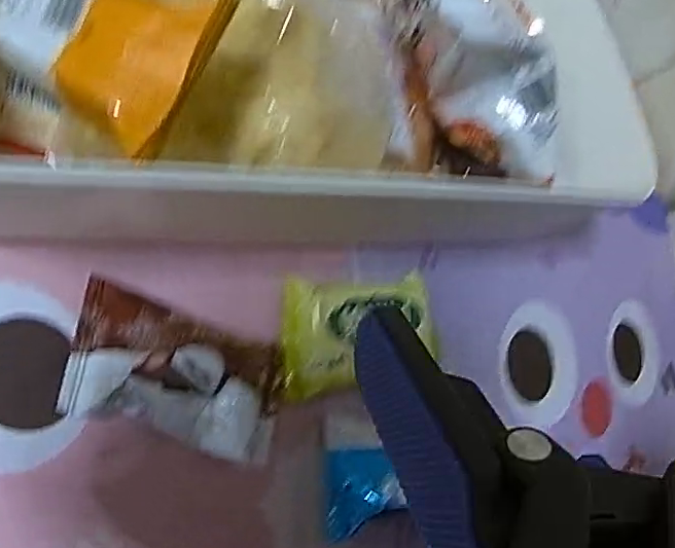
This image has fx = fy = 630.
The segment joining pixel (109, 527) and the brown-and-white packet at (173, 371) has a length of 62 millimeters.
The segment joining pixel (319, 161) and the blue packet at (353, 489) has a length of 125 millimeters.
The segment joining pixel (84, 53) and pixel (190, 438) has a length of 130 millimeters.
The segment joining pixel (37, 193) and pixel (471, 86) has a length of 195 millimeters.
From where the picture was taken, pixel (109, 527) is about 200 millimeters away.
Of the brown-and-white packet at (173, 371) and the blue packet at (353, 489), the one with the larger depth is the blue packet.
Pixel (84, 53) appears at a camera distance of 154 millimeters.
